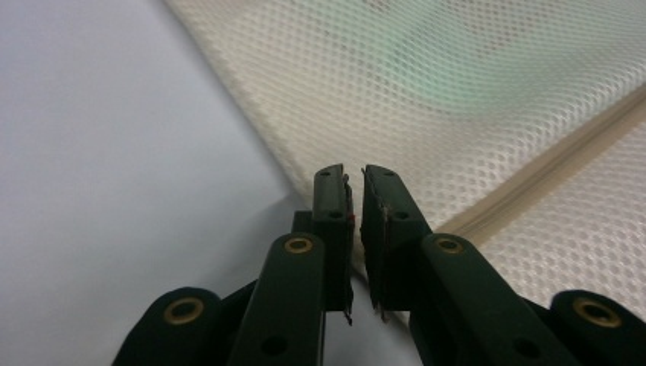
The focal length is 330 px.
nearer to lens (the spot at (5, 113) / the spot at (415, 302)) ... spot at (415, 302)
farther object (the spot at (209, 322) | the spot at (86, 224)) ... spot at (86, 224)
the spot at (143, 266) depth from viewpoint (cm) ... 10.6
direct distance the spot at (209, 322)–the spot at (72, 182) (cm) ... 9.4
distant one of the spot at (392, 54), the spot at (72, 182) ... spot at (392, 54)
